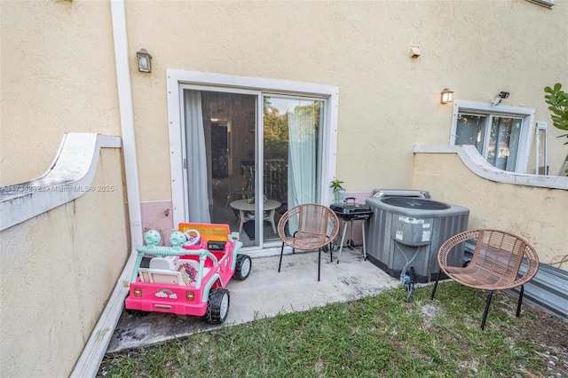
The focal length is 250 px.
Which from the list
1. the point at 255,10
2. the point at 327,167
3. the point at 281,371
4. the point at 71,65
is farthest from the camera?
the point at 327,167

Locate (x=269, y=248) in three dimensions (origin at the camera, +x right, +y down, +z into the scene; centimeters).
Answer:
(-21, 87, 362)

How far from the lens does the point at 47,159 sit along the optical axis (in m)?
2.58

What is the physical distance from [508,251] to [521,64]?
4315mm

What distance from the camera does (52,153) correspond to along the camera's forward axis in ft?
8.46

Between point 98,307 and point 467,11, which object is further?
point 467,11

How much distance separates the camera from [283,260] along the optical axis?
347 centimetres

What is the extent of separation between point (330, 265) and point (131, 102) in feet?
10.2

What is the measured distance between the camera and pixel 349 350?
1911 millimetres

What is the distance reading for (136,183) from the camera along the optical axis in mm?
2885

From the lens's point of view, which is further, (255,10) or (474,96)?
(474,96)

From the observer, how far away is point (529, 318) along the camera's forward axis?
2.36 m

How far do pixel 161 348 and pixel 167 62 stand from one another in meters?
2.85

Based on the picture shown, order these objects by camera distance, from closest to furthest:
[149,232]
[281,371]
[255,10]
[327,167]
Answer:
[281,371]
[149,232]
[255,10]
[327,167]

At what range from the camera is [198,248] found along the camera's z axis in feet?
8.16

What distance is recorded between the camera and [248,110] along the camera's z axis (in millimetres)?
3305

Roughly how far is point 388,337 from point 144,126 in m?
3.25

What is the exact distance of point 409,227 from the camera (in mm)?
2824

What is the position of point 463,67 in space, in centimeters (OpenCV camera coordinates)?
(307, -207, 426)

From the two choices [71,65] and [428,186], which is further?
[428,186]

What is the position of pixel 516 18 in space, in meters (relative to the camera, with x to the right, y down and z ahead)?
(4.12, -3.03, 4.43)

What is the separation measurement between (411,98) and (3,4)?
194 inches

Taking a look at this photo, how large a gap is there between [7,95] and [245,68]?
236 cm
